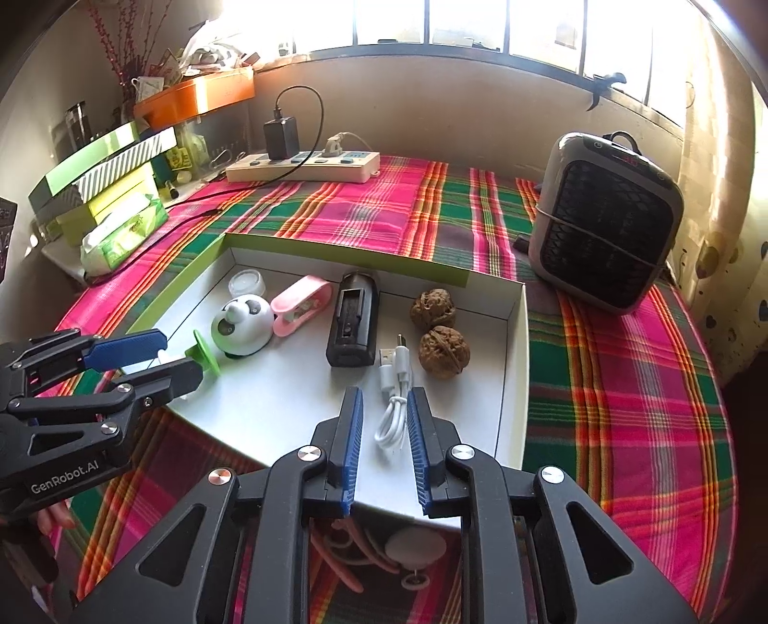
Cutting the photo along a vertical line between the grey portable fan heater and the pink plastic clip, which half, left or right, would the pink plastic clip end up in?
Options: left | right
left
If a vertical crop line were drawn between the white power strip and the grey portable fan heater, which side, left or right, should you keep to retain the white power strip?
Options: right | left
left
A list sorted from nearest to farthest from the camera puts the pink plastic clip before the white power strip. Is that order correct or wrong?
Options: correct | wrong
correct
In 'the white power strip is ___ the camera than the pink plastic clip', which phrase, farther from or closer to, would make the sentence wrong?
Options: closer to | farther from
closer to
